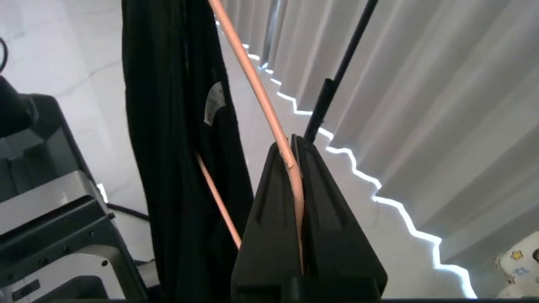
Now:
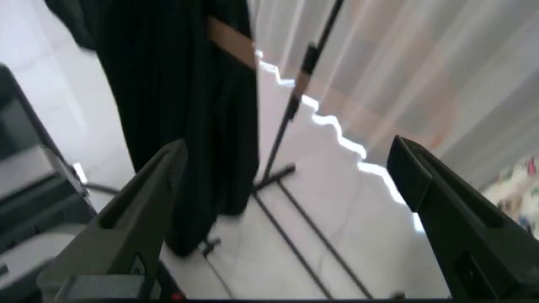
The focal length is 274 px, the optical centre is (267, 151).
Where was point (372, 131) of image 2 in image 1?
[386, 166]
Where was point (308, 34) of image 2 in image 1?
[325, 68]
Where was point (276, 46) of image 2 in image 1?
[293, 79]
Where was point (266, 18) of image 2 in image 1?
[285, 52]
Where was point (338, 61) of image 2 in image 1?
[353, 94]
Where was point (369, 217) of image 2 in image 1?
[385, 251]
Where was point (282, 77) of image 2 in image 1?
[299, 109]
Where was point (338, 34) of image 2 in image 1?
[354, 69]
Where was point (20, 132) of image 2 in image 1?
[61, 159]
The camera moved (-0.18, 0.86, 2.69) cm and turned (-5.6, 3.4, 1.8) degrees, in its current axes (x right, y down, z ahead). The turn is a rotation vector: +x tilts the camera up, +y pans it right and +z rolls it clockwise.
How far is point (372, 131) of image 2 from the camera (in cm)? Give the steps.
Same point in image 1: (386, 166)
Lens distortion: small
Corrected for the turn = (386, 166) rotated by (5.6, -3.4, -1.8) degrees = (367, 136)
Disparity in x = 367 - 372 = -5 px, too small to triangulate
Depth ≈ 138.0 cm
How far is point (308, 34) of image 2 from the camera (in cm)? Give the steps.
Same point in image 1: (325, 68)
Lens distortion: small
Corrected for the turn = (325, 68) rotated by (5.6, -3.4, -1.8) degrees = (307, 37)
Disparity in y = 37 - 34 = 3 px, too small to triangulate
Depth ≈ 144.1 cm
